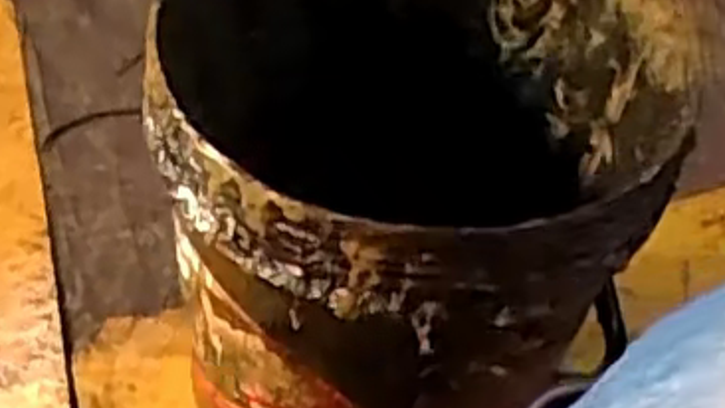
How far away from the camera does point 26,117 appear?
0.992 meters

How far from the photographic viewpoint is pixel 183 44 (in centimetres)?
71.1

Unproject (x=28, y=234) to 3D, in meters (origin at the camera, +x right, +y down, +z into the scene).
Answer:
(-0.261, 0.025, 0.919)

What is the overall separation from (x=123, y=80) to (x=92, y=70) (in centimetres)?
3.6

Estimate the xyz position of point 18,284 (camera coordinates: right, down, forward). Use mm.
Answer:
(-261, 62, 892)

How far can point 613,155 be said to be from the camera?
74.1 centimetres

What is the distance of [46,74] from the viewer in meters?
1.026

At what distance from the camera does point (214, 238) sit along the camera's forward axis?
0.617 meters

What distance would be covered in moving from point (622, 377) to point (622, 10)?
435mm

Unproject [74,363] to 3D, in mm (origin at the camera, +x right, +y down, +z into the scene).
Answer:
(-209, 116, 857)

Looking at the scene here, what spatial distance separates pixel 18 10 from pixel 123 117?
180 millimetres

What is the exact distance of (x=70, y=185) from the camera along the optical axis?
961 millimetres

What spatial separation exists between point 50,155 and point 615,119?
0.476 m

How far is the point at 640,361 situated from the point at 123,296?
0.631m

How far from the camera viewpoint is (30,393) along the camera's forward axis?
2.772 feet

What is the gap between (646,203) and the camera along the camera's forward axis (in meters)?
0.603

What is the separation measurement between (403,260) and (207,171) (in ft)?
0.343

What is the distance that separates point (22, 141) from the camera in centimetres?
97.5
